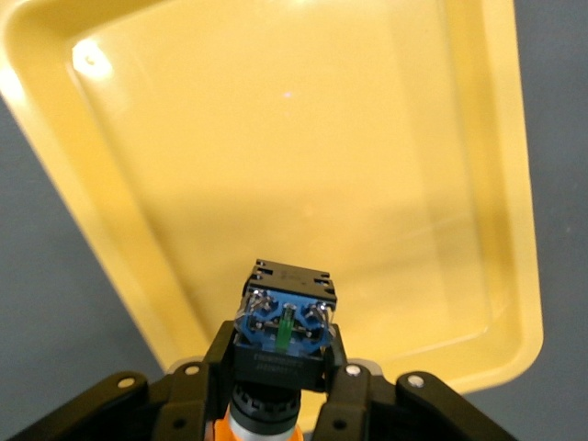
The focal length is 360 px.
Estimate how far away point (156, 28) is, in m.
0.202
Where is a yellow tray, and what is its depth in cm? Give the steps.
Location: (340, 137)
Edges: (62, 195), (530, 195)
Size in pixels = 530 - 62 = 468 px
True size ≈ 27.9 cm
Distance from the camera = focal length * true size / size in pixels = 360 * 27.9 / 468 = 21.5 cm
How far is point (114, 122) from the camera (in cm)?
22.0
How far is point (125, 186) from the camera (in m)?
0.231
